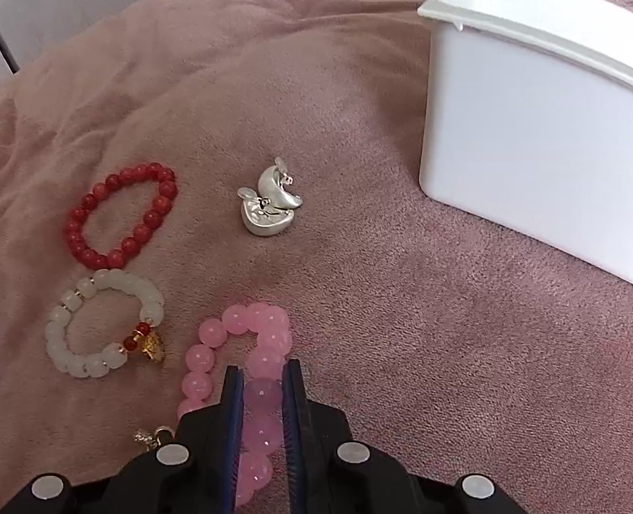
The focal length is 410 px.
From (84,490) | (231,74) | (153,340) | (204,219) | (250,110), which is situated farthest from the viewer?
(231,74)

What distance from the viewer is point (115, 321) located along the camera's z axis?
0.167 metres

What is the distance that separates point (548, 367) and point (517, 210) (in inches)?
2.85

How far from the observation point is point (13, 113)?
27.5cm

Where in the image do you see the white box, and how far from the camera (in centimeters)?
[561,149], 13.6 centimeters

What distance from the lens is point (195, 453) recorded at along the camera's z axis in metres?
0.077

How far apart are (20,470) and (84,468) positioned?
0.036 meters

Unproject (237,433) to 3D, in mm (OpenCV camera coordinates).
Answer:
(-18, 42, 88)

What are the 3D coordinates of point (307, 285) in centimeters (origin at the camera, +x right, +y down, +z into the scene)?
(-0.4, 1.2, 17.2)

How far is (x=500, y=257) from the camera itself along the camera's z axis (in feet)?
0.575

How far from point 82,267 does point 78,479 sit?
11.3 centimetres

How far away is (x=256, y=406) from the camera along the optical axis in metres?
0.127

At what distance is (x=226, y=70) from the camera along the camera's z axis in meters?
0.270

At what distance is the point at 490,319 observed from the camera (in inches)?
6.18

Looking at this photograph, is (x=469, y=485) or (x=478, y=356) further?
(x=478, y=356)

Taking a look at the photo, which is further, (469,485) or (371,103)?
(371,103)

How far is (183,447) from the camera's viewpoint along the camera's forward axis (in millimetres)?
76

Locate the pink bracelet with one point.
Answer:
(258,394)

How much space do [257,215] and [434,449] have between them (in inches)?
5.12
